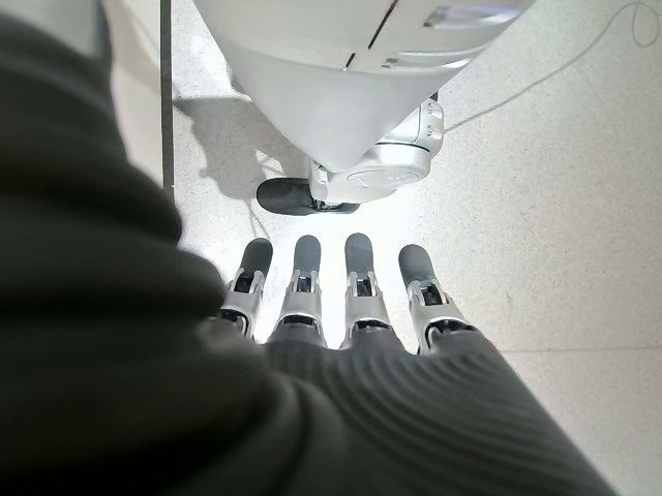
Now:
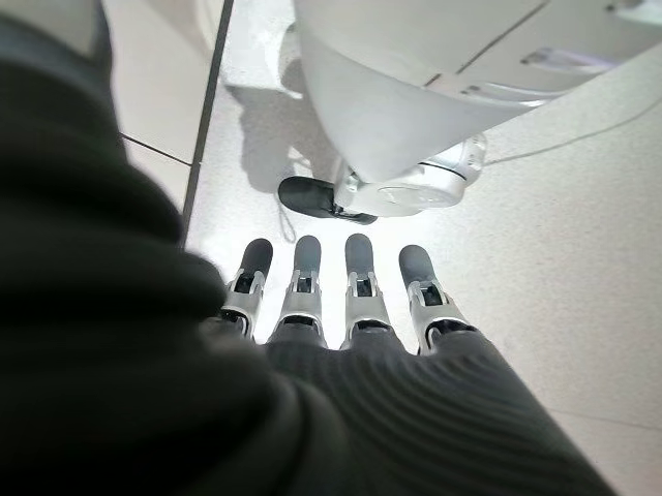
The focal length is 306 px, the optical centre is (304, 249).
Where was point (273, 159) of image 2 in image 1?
[245, 167]
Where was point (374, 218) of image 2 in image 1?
[357, 206]
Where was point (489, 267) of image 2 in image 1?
[476, 227]
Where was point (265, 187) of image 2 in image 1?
[243, 196]
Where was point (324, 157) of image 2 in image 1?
[294, 155]
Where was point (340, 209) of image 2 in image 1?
[321, 203]
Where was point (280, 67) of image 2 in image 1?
[229, 74]
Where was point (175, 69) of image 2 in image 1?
[126, 99]
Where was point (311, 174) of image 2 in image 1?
[284, 173]
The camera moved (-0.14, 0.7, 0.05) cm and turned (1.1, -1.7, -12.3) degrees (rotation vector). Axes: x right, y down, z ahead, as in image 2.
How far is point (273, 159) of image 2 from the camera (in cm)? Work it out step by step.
Same point in image 1: (245, 167)
Lens distortion: small
Corrected for the turn = (245, 167) rotated by (-1.1, 1.7, 12.3) degrees = (273, 164)
Shift in y = 164 - 159 = 5 px, too small to triangulate
Estimated depth ≈ 49.3 cm
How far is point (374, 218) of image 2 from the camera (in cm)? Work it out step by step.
Same point in image 1: (357, 206)
Lens distortion: small
Corrected for the turn = (357, 206) rotated by (-1.1, 1.7, 12.3) degrees = (374, 225)
Shift in y = 225 - 218 = 7 px, too small to triangulate
Estimated depth ≈ 48.5 cm
